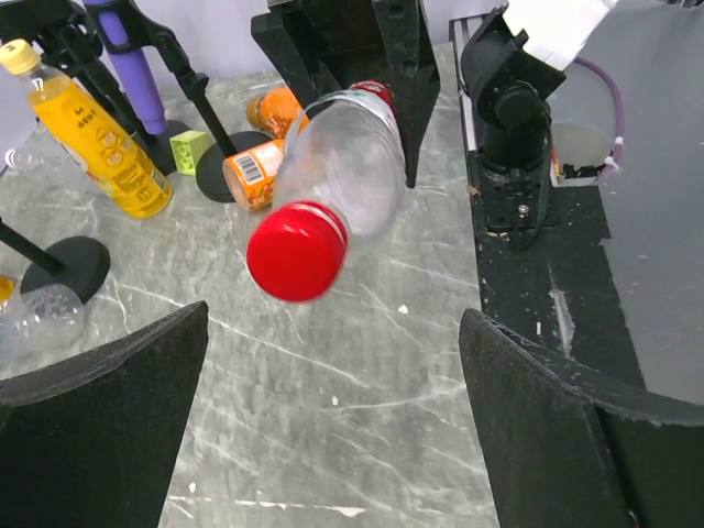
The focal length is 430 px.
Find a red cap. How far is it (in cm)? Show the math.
Position in the image: (297, 250)
Endpoints: (274, 296), (320, 205)
Span in pixels = sqrt((320 - 274)^2 + (296 - 205)^2) = 102 px
Physical span: about 3.5 cm
Depth = focal length * physical span / span in pixels = 430 * 3.5 / 102 = 14.8 cm
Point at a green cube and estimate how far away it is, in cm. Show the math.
Position in the image: (189, 145)
Endpoints: (177, 167), (197, 130)
Span in pixels = sqrt((197 - 177)^2 + (167 - 130)^2) = 42 px
Physical span: about 5.7 cm
Depth = focal length * physical span / span in pixels = 430 * 5.7 / 42 = 58.4 cm
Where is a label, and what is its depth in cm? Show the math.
Position in the image: (250, 171)
Endpoints: (250, 149), (268, 203)
Span in pixels = sqrt((268 - 250)^2 + (203 - 149)^2) = 57 px
Physical span: about 6.2 cm
Depth = focal length * physical span / span in pixels = 430 * 6.2 / 57 = 46.8 cm
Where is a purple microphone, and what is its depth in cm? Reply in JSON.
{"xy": [130, 65], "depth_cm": 41.7}
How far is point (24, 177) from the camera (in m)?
0.659
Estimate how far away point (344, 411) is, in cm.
37.6
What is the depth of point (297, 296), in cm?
14.7
